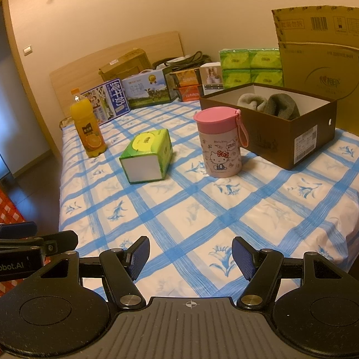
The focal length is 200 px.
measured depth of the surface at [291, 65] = 558 millimeters
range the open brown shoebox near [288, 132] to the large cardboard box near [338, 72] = 337 millimeters
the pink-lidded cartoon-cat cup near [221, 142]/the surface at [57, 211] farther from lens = The surface at [57, 211]
